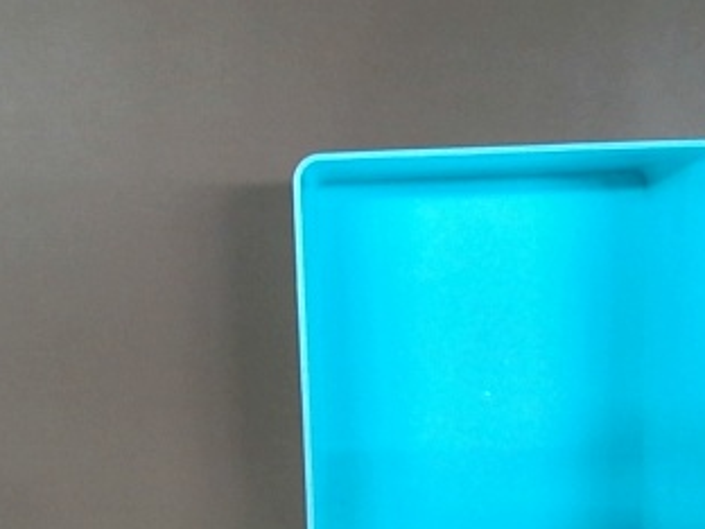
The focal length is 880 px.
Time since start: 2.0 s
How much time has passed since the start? 2.0 s
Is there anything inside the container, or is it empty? The part of it in view looks empty.
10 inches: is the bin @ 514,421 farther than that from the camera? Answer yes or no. yes
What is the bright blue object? An open bin or tray
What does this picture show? A bright blue open container with a rounded corner sits on a plain grey-brown surface, partly out of frame.
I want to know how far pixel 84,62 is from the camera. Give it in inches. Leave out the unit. 22.2
